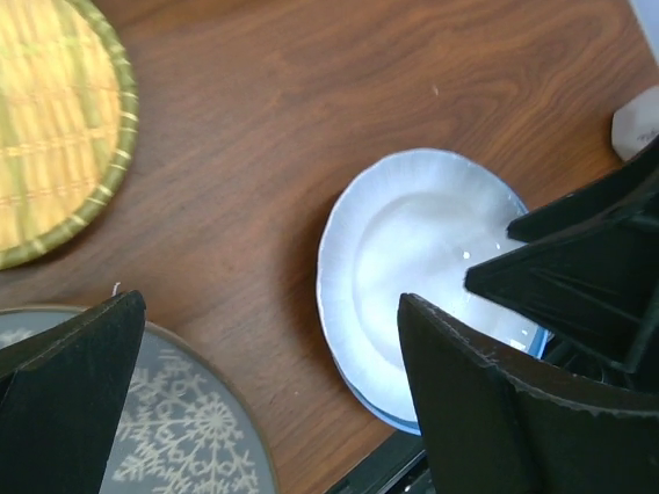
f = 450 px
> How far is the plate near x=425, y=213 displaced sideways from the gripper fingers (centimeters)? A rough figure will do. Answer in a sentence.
Centering the tool tip on the plate near x=425, y=213 calls for a sideways translation of 10 cm right.
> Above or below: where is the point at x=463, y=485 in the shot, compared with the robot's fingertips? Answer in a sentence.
In the shot, the point at x=463, y=485 is below the robot's fingertips.
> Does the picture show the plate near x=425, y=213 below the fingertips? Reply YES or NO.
NO.
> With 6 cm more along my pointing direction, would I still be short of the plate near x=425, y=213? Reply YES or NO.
YES
